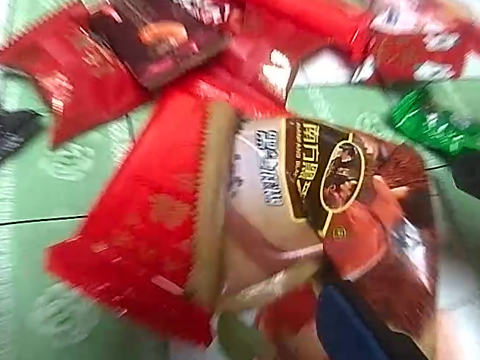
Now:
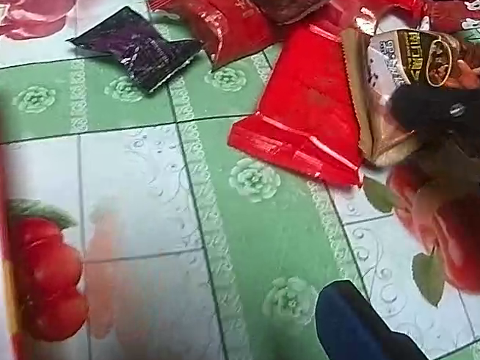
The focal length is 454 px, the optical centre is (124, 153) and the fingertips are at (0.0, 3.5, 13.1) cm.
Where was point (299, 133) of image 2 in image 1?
[126, 261]
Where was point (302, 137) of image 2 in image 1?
[131, 267]
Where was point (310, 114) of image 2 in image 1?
[151, 231]
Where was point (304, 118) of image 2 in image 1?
[140, 238]
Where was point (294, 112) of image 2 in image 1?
[127, 229]
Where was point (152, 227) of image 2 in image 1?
out of view
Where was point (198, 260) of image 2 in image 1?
out of view
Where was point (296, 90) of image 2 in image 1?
[136, 195]
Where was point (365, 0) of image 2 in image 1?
[285, 37]
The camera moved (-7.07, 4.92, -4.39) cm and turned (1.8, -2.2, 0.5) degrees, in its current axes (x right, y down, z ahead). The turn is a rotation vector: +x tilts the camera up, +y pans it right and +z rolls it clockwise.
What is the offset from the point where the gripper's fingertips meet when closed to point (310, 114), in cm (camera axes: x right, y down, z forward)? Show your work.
Match in image 1: (151, 231)
Lens distortion: too large to triangulate
Estimated depth ~ 19.3 cm
Right of the camera ~ 8.4 cm
Down from the camera ~ -1.8 cm
Offset = (right, down, depth) - fingertips = (8.4, -1.8, 19.3) - (0.0, 3.5, 13.1) = (8.4, -5.3, 6.2) cm
Would the fingertips close on that exact spot? no
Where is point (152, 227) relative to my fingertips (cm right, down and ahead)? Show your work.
Match in image 1: out of view, so can't triangulate
Estimated depth ~ 17.9 cm
Right of the camera = (x - centre x) * depth / focal length = (152 - 124) * 17.9 / 454 = 1.1 cm
Down from the camera = (y - centre y) * depth / focal length = (227 - 153) * 17.9 / 454 = 2.9 cm
Offset = (right, down, depth) - fingertips = (1.1, 2.9, 17.9) - (0.0, 3.5, 13.1) = (1.1, -0.6, 4.8) cm
Would the fingertips close on that exact spot? no
